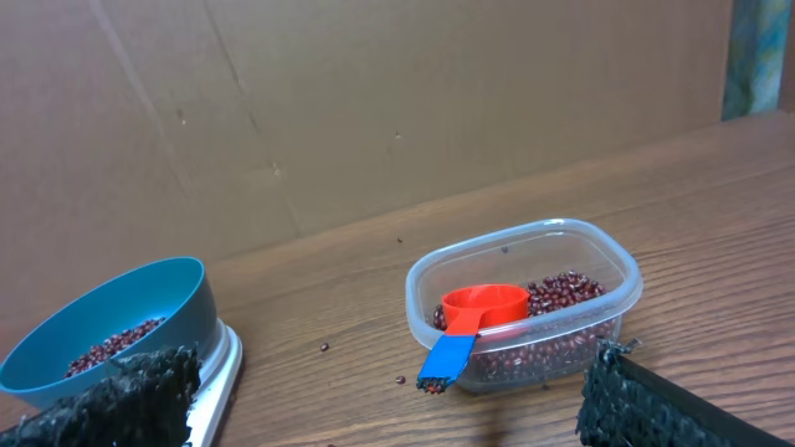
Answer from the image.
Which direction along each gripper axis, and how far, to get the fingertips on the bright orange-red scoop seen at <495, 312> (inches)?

It's 2.7 in right, 4.0 in down and 6.1 in forward in the gripper's frame.

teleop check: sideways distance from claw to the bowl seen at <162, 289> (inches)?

9.9 in left or so.

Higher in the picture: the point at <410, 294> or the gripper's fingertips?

In the picture, the point at <410, 294> appears higher than the gripper's fingertips.

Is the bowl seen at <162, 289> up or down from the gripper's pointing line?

For pointing at the bowl seen at <162, 289>, the required vertical shift in the gripper's frame is down.

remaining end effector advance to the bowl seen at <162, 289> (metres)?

Looks like 0.286 m.

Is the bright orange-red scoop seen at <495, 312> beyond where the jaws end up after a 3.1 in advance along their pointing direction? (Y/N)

Y.

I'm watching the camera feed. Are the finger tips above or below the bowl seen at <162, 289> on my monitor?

In the image, the finger tips are below the bowl seen at <162, 289>.

